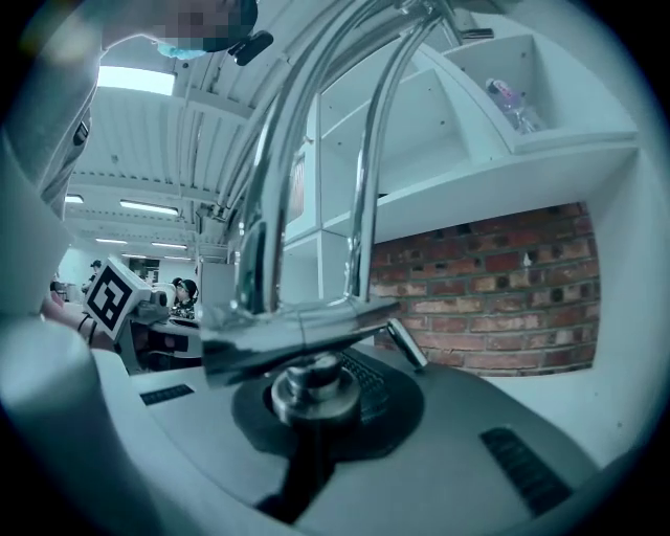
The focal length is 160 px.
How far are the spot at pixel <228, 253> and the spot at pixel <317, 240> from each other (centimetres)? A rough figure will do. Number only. 304
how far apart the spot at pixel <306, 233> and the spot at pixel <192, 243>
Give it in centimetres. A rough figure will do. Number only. 398
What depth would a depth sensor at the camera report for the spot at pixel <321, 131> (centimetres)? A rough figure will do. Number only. 45
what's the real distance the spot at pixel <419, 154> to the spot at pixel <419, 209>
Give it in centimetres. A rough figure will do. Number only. 31
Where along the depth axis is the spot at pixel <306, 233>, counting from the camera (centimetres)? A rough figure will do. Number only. 43
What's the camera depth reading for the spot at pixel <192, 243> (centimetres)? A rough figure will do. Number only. 284
